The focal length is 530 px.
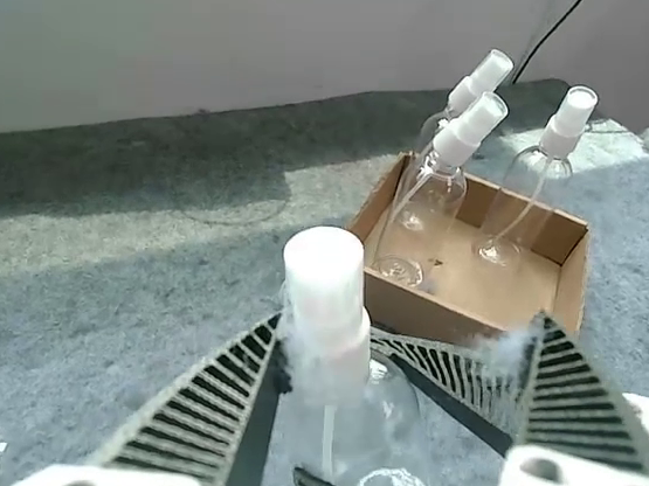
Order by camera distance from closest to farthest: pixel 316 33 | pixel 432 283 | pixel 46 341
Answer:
1. pixel 46 341
2. pixel 432 283
3. pixel 316 33

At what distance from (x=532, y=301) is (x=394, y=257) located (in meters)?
0.107

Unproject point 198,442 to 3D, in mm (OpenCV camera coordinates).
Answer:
(-21, 34, 90)

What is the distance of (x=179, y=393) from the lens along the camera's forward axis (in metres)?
0.101

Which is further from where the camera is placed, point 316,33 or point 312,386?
point 316,33

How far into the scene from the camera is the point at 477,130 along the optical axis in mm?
293

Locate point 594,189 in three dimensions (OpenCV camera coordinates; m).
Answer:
(0.268, -0.053, 0.527)

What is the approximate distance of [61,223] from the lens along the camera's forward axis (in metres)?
0.364

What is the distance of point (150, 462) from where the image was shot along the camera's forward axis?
8.4cm

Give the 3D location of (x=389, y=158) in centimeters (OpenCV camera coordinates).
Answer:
(6.2, -8.0, 49.6)

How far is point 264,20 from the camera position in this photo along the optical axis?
1.530 ft

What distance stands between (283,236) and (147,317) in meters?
0.116

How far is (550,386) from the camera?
0.319 ft

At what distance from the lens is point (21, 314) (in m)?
0.307

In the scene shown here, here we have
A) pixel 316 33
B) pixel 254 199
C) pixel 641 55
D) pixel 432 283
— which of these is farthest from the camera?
pixel 641 55

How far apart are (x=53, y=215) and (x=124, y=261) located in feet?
0.220

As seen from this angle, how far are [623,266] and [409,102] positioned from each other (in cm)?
27.4

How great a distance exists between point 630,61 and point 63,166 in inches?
29.82

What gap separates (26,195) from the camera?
1.239ft

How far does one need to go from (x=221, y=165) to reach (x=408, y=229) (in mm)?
180

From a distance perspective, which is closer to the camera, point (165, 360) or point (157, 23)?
point (165, 360)

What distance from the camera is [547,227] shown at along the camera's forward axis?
0.417 m

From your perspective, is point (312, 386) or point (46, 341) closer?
point (312, 386)
